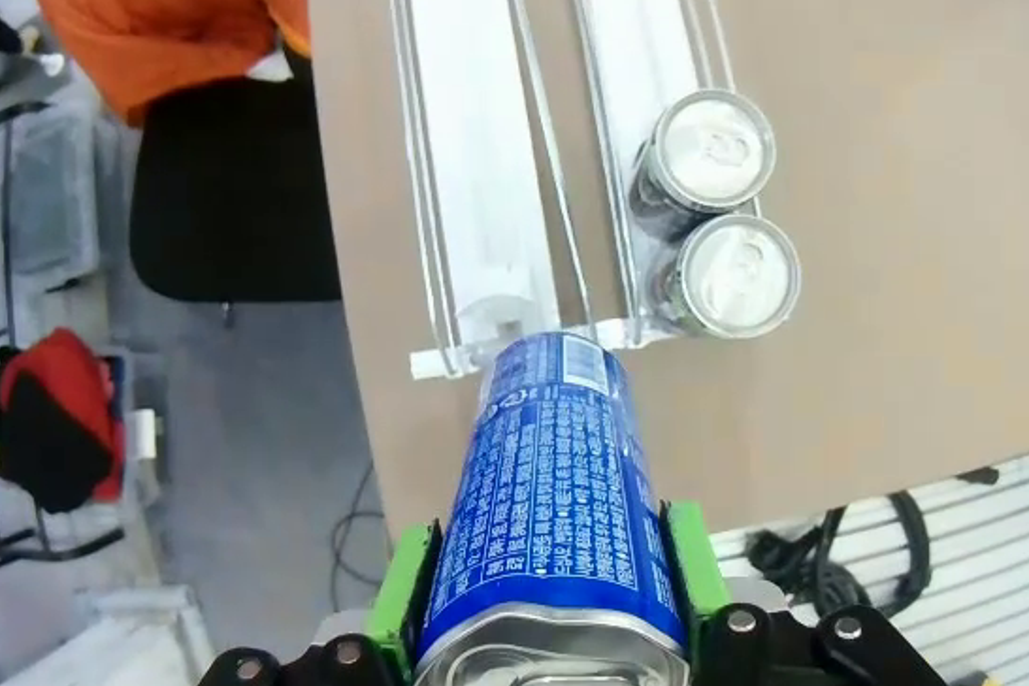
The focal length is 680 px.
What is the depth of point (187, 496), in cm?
139.8
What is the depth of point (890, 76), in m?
0.415
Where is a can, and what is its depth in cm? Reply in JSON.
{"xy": [734, 279], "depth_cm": 28.7}
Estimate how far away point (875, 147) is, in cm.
42.0
